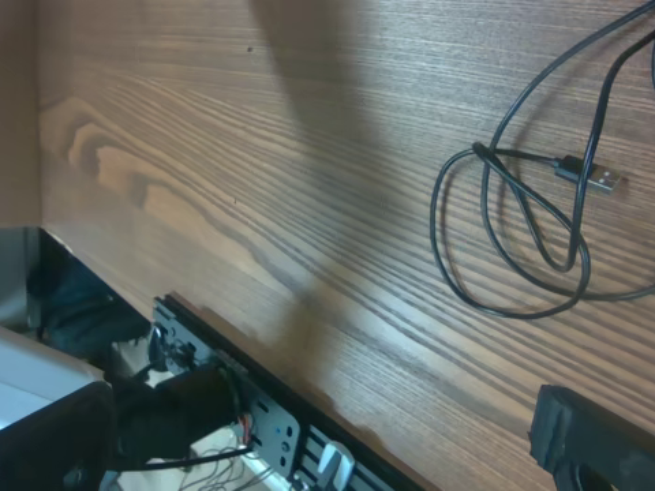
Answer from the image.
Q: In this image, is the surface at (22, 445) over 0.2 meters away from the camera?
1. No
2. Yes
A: 1
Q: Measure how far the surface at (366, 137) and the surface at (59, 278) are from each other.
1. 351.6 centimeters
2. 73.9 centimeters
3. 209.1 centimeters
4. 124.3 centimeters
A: 3
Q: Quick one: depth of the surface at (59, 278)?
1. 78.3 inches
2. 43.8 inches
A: 1
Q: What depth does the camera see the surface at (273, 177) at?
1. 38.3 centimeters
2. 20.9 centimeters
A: 1
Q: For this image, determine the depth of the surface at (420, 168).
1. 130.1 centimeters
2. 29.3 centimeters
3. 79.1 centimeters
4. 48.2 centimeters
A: 2
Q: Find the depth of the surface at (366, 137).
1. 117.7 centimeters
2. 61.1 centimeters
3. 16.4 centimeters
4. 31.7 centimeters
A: 4
